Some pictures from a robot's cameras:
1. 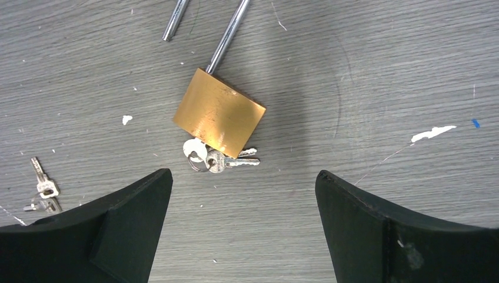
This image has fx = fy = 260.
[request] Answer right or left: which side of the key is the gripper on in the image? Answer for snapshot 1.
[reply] Right
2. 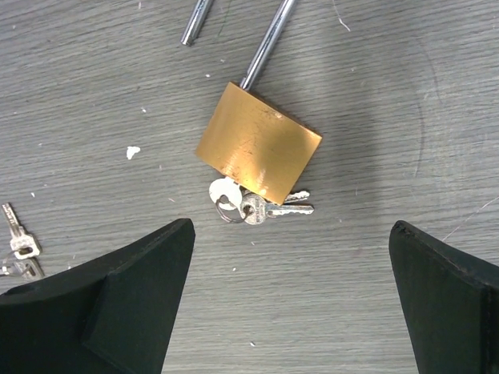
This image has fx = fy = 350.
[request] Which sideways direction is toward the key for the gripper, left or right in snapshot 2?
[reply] Left
